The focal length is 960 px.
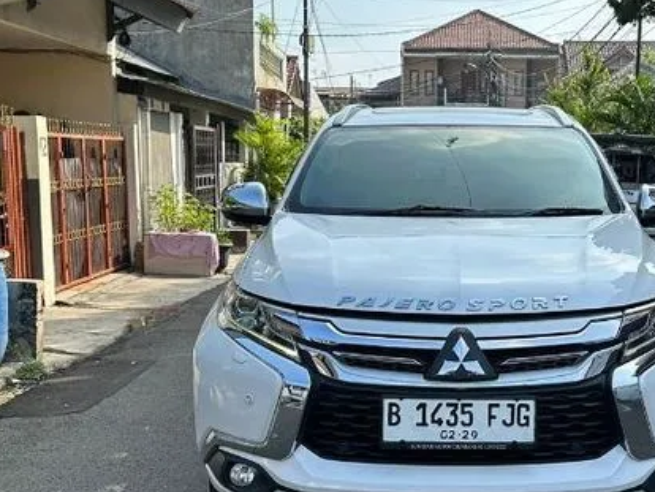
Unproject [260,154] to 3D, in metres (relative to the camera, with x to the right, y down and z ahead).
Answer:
(-1.34, -1.87, 20.13)

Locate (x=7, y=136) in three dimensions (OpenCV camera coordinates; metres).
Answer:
(-3.22, -1.10, 10.27)

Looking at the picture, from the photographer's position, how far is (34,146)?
35.1ft

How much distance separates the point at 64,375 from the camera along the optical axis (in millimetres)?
7704

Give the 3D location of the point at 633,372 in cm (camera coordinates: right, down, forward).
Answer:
(101, 42, 305)

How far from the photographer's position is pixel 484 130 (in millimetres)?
4981

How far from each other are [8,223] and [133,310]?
157 cm

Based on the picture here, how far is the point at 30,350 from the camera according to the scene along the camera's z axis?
793 centimetres

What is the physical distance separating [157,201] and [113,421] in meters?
9.54

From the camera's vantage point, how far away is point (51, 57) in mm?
14600

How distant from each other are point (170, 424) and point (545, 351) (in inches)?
135

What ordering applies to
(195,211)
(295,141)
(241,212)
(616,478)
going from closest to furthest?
(616,478) < (241,212) < (195,211) < (295,141)

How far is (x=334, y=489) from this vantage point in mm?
3066

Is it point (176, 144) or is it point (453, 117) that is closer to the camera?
point (453, 117)

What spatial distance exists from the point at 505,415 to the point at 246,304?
102cm

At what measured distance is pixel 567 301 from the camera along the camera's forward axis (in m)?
3.12

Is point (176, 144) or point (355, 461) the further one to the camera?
point (176, 144)

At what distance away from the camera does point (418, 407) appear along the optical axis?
3.04 metres

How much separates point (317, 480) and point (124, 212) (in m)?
11.8

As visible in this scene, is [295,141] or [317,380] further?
[295,141]

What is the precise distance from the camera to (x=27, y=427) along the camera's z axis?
240 inches

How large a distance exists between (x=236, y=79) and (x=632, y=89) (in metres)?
16.1

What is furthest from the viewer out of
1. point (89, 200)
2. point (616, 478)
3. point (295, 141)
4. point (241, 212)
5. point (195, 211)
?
point (295, 141)
